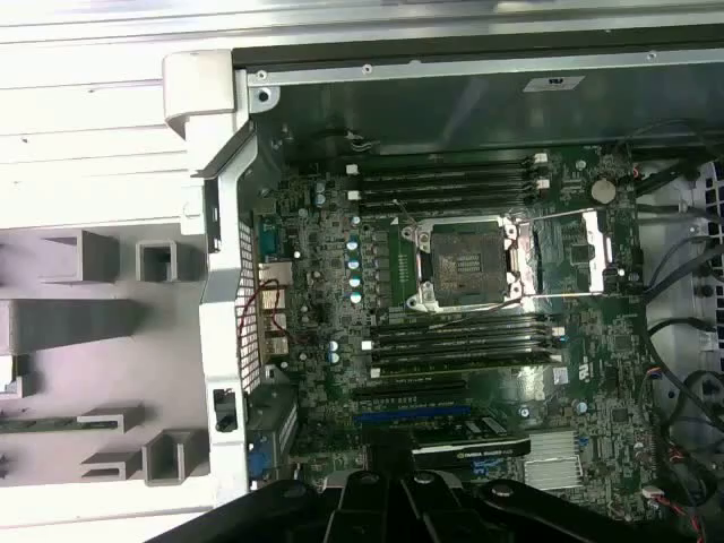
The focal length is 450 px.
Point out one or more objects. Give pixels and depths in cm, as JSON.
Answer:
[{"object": "socket", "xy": [466, 261], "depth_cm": 35.8}, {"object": "motherboard", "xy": [328, 306], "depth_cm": 35.7}]

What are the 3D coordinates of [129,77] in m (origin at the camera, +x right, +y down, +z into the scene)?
(-0.197, -0.171, 0.379)

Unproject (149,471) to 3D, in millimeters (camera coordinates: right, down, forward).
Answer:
(-154, 141, 325)

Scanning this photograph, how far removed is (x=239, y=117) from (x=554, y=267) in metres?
0.271

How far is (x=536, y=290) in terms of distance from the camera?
1.180 feet

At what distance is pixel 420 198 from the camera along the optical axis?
360 mm

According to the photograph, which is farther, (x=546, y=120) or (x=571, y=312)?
(x=571, y=312)

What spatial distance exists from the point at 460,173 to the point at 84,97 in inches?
12.76

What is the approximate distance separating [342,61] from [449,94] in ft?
0.215

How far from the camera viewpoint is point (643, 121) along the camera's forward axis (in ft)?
1.055

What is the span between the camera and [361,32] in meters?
0.386

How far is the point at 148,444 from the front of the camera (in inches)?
13.03

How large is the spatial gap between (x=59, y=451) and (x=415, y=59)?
395 millimetres

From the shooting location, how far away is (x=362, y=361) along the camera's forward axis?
352 mm

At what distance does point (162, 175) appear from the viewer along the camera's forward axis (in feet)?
1.235

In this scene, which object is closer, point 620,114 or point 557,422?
point 620,114

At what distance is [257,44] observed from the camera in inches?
15.04

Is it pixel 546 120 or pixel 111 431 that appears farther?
pixel 111 431
